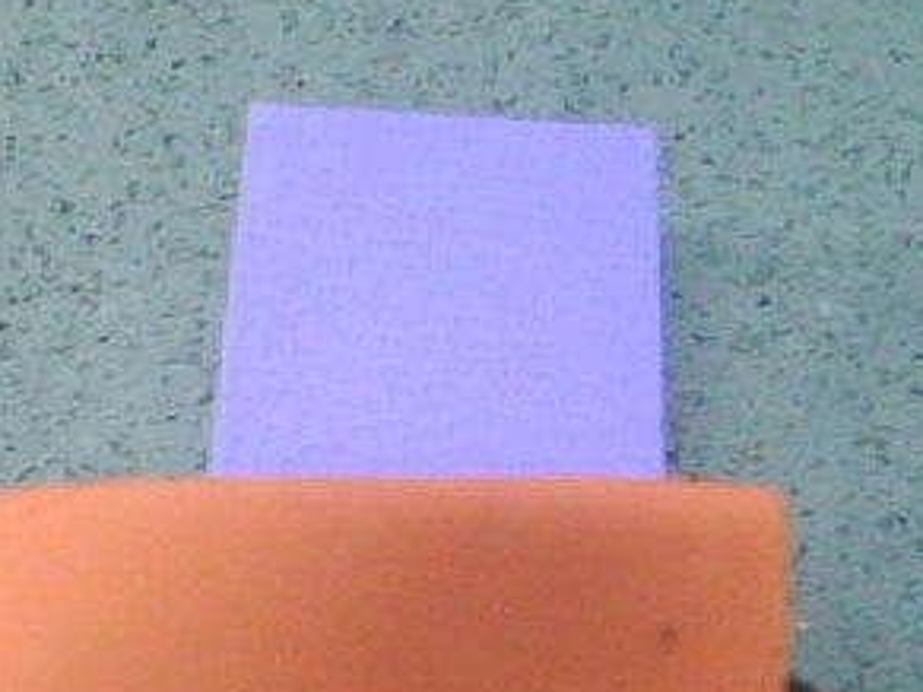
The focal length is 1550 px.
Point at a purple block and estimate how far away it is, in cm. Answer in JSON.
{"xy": [448, 277], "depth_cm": 21.7}
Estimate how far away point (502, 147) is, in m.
0.227
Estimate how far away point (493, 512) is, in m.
0.103
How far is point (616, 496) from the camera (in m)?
0.104
